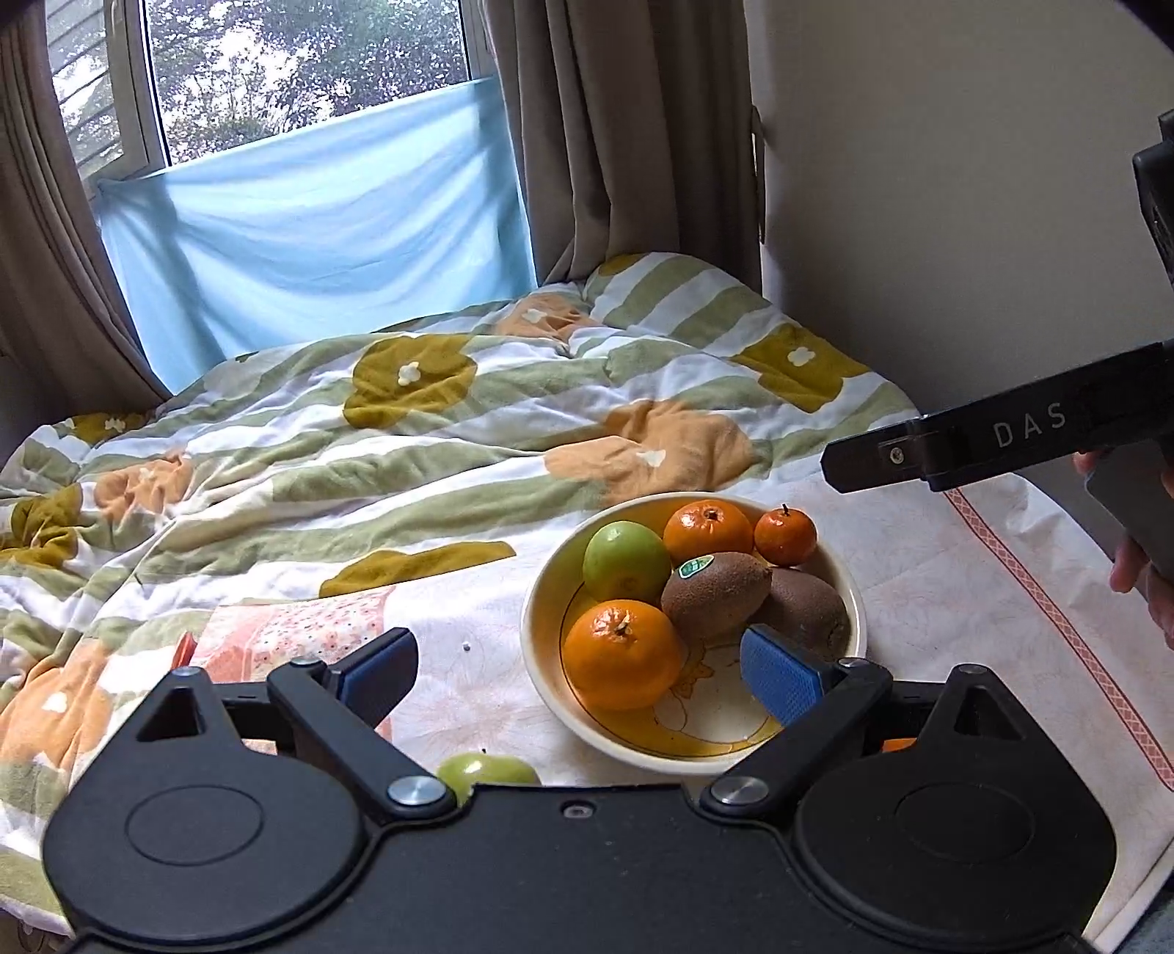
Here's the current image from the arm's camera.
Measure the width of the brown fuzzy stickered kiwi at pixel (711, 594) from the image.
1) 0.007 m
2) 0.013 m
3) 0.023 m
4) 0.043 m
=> 4
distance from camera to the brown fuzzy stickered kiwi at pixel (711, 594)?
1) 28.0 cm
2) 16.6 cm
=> 1
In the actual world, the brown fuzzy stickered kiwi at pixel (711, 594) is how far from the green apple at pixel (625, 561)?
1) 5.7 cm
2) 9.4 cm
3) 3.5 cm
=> 1
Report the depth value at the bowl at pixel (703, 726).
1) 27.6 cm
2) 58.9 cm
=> 1
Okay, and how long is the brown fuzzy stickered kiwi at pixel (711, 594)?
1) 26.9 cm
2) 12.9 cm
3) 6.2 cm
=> 3
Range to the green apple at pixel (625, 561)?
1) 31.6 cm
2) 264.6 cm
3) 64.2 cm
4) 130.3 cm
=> 1
